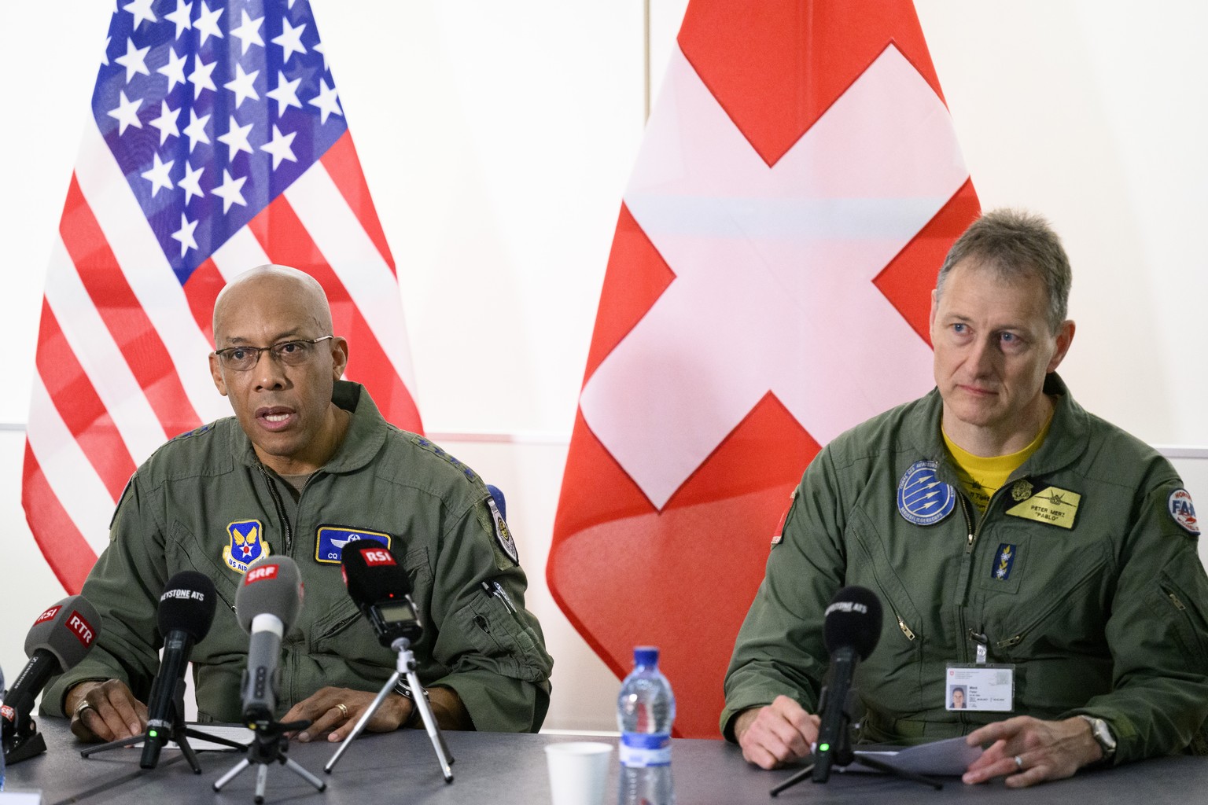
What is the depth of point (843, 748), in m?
3.226
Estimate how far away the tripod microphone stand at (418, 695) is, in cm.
322.9
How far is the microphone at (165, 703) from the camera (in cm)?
328.5
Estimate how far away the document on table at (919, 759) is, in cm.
327.9
